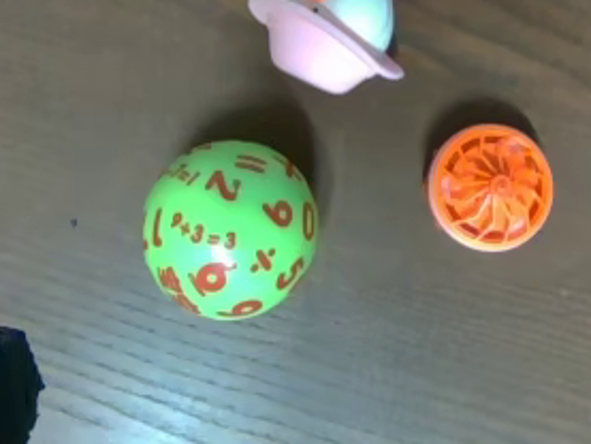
Prompt: Before I do anything, I need to know how wide the green numbered ball is.
Response: roughly 6.0cm

Prompt: So how far away from us is the green numbered ball in this picture?
Response: roughly 23.1cm

